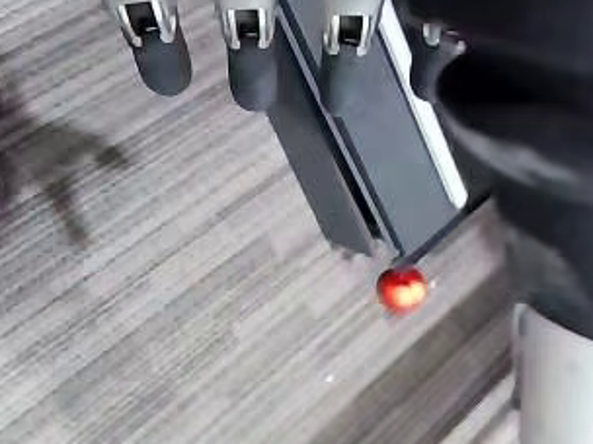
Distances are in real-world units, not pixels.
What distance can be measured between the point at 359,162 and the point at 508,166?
0.499 m

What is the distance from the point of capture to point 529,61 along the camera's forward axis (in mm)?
61

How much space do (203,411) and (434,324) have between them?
1.129ft

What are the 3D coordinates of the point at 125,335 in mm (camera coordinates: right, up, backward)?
(-180, -121, -630)

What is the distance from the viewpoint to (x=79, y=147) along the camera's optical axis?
0.587 metres

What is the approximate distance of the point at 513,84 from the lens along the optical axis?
0.066 m

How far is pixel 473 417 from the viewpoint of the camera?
34.88 inches

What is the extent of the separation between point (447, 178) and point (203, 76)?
277 mm

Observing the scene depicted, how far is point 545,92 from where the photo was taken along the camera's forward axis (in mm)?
64

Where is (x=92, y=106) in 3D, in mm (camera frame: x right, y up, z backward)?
(-197, 113, -588)

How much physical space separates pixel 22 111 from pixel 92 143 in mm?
66

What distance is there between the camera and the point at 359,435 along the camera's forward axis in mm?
791

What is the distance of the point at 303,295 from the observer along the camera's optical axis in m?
0.724

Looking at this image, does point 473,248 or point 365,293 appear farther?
point 473,248

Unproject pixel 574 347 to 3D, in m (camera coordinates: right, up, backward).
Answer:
(0.040, -0.018, -0.082)

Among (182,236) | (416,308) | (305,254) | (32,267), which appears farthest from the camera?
(416,308)

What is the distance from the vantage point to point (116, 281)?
2.032 ft

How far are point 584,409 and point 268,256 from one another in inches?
24.09

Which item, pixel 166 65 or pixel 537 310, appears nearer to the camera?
pixel 537 310

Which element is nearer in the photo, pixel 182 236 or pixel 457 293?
pixel 182 236

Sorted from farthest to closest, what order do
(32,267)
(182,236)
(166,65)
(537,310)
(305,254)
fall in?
(305,254), (182,236), (32,267), (166,65), (537,310)

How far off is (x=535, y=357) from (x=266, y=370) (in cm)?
64.7

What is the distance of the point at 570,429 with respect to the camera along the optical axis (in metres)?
0.091
